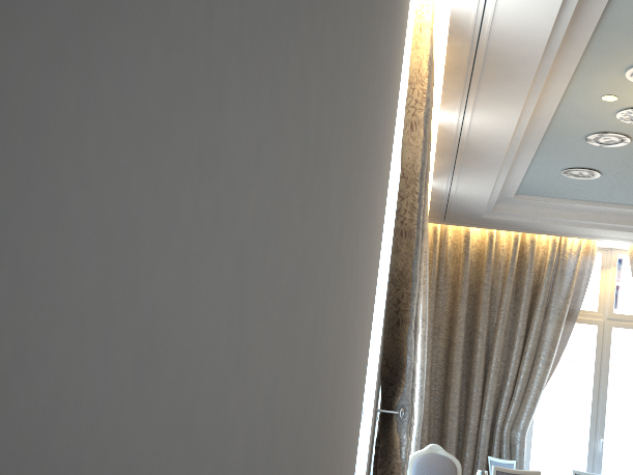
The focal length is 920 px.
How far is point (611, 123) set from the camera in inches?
335

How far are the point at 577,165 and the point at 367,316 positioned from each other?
6.55 meters

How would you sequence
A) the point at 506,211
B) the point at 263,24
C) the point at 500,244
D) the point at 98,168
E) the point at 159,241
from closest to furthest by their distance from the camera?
the point at 98,168 < the point at 159,241 < the point at 263,24 < the point at 506,211 < the point at 500,244

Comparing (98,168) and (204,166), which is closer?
(98,168)

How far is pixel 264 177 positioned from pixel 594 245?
1173 centimetres

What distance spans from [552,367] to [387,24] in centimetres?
957

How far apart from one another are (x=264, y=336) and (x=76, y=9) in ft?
2.78

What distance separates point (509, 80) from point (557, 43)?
690 millimetres

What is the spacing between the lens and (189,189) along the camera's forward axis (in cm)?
84

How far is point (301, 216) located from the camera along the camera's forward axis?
1605mm

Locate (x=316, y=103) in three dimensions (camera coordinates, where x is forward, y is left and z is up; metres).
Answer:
(1.64, 0.00, 0.24)

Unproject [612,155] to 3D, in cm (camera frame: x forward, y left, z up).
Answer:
(942, -304, 84)

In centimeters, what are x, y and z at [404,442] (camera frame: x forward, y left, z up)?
(626, -60, -140)

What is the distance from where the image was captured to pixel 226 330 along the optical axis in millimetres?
1069

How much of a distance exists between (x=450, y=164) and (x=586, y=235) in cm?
339

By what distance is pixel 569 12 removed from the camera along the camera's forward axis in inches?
236

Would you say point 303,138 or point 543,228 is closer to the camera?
point 303,138

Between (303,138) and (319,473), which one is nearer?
(303,138)

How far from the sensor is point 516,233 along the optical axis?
12.4 m

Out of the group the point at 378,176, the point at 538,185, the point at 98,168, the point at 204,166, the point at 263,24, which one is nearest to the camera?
the point at 98,168

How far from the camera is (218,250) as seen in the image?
3.23 feet

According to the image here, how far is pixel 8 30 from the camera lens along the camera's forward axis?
0.47 metres

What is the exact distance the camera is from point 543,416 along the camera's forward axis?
60.6 feet
